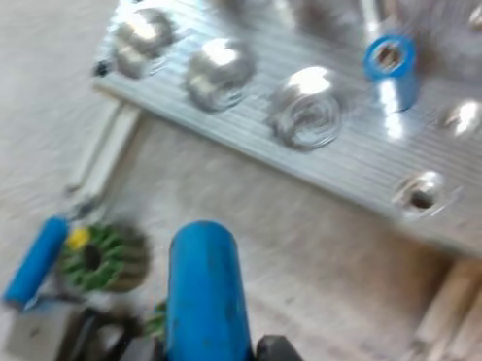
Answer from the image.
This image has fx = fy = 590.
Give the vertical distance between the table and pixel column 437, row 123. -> Its height is 2.2in.
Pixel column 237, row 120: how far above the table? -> It's 2.0in up.
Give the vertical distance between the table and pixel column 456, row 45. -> It's 2.1in up.
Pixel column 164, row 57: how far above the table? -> Its height is 2.0in.
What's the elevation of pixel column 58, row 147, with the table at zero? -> It's 0.0in up.
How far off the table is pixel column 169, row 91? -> It's 2.0in up.
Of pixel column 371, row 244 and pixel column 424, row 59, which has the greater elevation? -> Pixel column 424, row 59 is higher.
